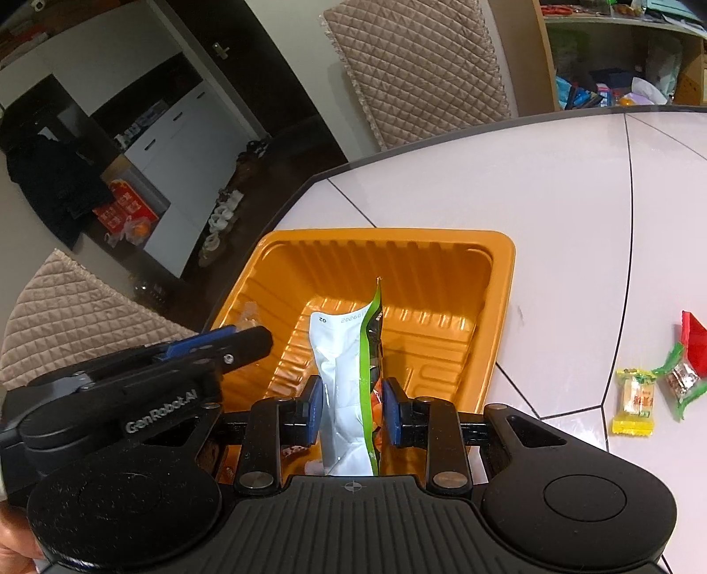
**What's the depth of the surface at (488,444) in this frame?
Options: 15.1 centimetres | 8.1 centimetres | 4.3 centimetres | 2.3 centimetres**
8.1 centimetres

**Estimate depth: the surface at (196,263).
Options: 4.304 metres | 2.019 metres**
2.019 metres

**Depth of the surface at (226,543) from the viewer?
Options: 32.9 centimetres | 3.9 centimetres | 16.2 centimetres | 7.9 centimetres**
3.9 centimetres

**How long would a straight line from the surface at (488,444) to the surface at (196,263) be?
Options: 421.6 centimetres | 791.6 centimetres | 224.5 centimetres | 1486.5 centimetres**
224.5 centimetres

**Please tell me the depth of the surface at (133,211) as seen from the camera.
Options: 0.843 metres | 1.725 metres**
1.725 metres

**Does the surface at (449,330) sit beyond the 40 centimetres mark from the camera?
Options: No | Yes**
No

